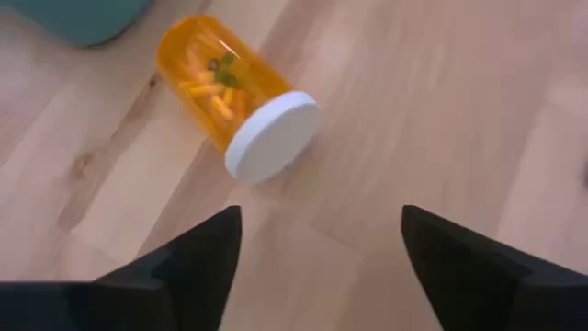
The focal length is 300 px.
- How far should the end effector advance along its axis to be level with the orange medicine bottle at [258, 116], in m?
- Something like 0.009 meters.
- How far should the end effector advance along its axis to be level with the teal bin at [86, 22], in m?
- Something like 0.069 meters.
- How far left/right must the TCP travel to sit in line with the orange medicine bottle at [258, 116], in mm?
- Should be 24 millimeters to the left.
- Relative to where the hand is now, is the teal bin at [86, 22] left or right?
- Left.
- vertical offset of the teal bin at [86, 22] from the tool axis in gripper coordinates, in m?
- You'd move 0.074 meters up.
